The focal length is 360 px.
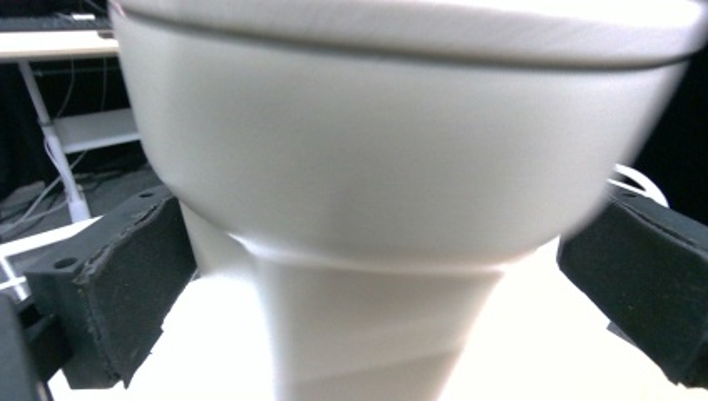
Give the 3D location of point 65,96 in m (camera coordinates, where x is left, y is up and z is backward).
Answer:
(1.200, 0.436, -1.495)

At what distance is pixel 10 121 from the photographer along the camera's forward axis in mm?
1397

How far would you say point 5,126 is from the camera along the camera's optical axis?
139.8cm

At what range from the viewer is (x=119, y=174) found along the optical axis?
1.801 m

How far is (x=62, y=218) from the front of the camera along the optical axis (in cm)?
153.1

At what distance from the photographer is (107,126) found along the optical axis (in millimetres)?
1593

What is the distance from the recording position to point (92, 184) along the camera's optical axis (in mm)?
1711

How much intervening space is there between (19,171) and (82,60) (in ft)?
1.735

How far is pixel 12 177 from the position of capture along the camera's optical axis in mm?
1492

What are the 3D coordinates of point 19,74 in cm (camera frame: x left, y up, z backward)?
(124.4, 47.0, -133.9)

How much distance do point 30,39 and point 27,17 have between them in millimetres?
210

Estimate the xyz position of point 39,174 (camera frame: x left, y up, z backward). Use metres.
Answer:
(1.351, 0.112, -1.540)

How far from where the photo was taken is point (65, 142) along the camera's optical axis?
1.475 metres

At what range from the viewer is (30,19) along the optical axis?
131.1 cm
